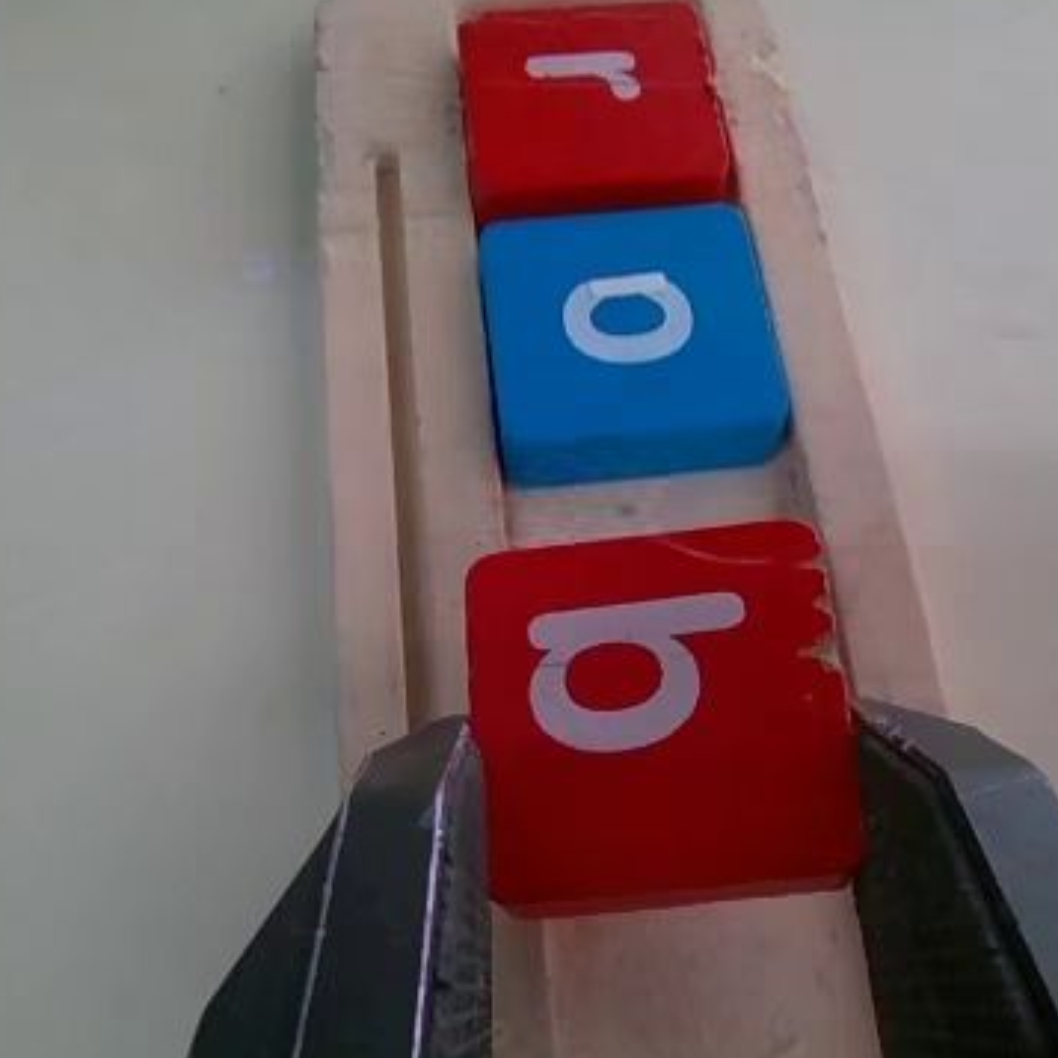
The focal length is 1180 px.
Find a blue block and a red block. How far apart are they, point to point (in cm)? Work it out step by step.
Blue block: pixel (632, 342), depth ≈ 12.8 cm
Red block: pixel (585, 108), depth ≈ 14.0 cm
Gap in the image plane ≈ 3.2 cm
Depth gap = 14.0 - 12.8 = 1.2 cm
Total distance = √(gap in the image plane² + depth gap²) = √(3.2² + 1.2²) = 3.4 cm
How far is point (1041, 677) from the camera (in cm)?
12.4
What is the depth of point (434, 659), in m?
0.12
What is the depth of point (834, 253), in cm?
14.8
